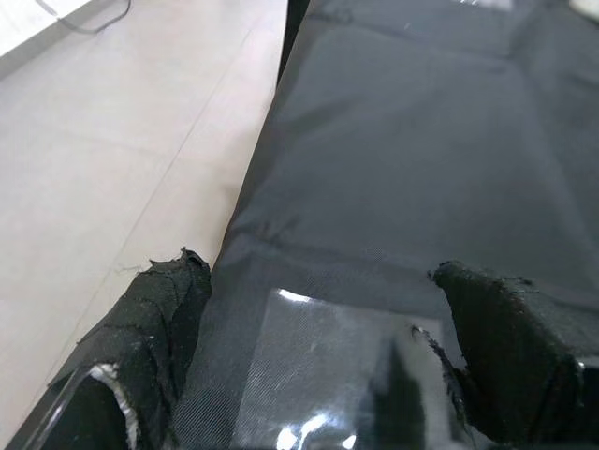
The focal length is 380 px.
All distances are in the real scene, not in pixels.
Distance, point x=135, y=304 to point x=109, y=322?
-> 0.6 cm
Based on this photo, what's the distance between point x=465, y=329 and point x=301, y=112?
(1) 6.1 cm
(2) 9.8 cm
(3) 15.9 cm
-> 3
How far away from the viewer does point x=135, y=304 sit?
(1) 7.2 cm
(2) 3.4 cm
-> 1
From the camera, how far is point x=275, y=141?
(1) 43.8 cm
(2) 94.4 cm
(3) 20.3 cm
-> 3
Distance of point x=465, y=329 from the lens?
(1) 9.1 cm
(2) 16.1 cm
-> 1
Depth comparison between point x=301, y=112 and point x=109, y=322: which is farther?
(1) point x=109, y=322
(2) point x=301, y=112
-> 2
